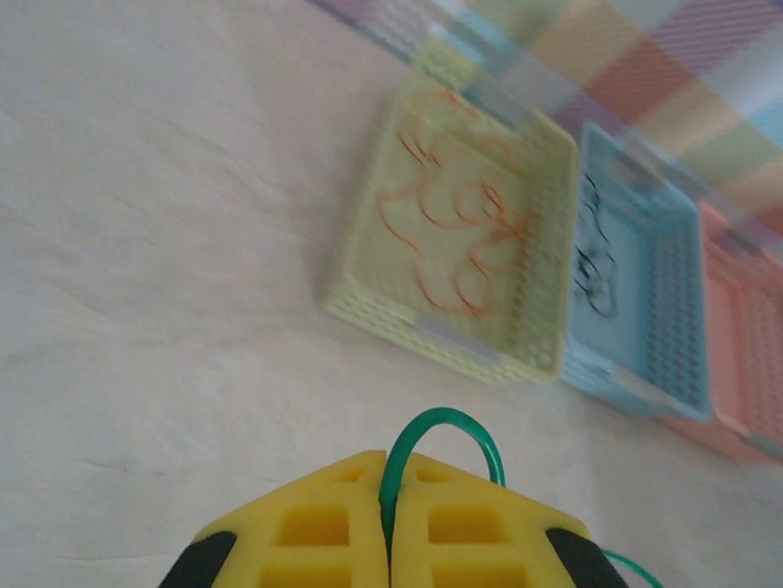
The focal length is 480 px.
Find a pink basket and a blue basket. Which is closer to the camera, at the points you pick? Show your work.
Pink basket: pixel (743, 288), depth ≈ 71.8 cm
Blue basket: pixel (634, 352), depth ≈ 58.4 cm
Comparison: 58.4 < 71.8
Closer to the camera: blue basket
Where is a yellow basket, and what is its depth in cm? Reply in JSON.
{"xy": [512, 343], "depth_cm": 47.0}
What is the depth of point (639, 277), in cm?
63.3
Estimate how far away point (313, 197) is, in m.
0.442
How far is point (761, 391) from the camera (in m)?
0.642
